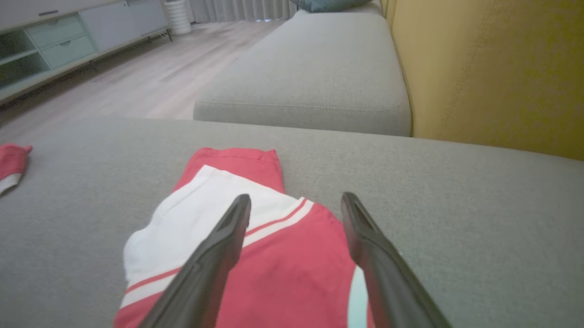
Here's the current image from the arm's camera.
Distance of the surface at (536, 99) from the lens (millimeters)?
Approx. 328 millimeters
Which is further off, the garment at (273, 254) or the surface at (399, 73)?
The surface at (399, 73)
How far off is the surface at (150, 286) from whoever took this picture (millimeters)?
Approx. 143 millimeters
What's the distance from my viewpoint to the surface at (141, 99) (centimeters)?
Approx. 145.1 centimeters
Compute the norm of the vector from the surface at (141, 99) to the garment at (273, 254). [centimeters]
Approx. 173.1 centimeters
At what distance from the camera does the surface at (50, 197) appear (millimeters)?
Approx. 285 millimeters
